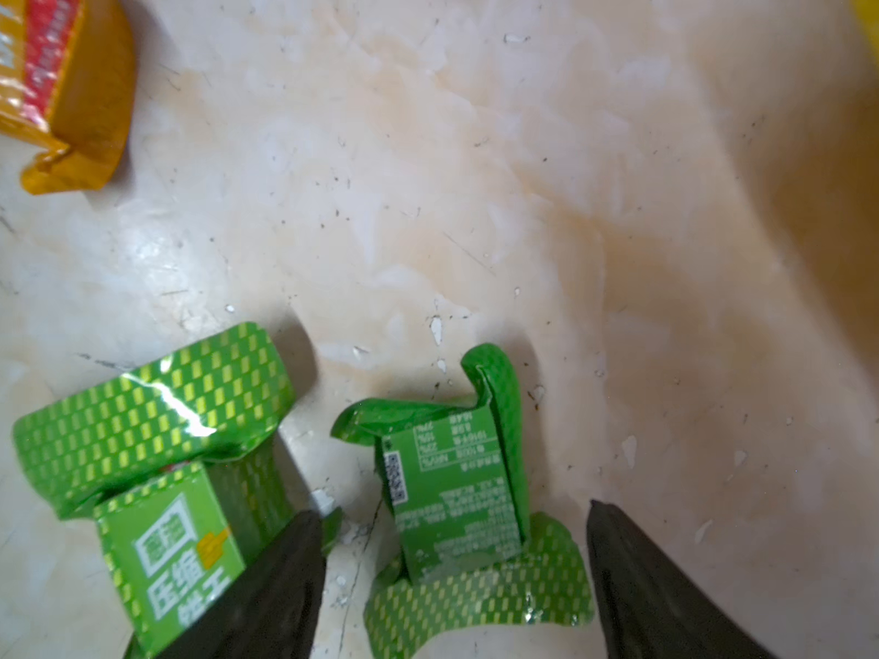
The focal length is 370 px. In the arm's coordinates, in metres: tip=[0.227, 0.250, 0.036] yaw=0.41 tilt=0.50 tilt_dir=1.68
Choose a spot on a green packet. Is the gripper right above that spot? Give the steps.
Green packet: pixel (486, 566)
Spot straight below the gripper: (455, 514)
Error right in the picture ≈ 0.009 m
Error up in the picture ≈ -0.016 m
Picture right, in the arm's axes = (cos(yaw), sin(yaw)) = (cos(0.41), sin(0.41)) = (0.917, 0.399)
Picture up, in the arm's axes = (-sin(yaw), cos(yaw)) = (-0.399, 0.917)
Move = error right · picture right + error up · picture up = 0.009 · (0.917, 0.399) + (-0.016) · (-0.399, 0.917) = (0.015, -0.011) m
Goal = tip + move = (0.227, 0.250) + (0.015, -0.011) = (0.242, 0.239) m
Length of the move = √(0.015² + (-0.011)²) = 0.019 m
Lined up (within 0.02 m)? 0.019 < 0.02, so yes
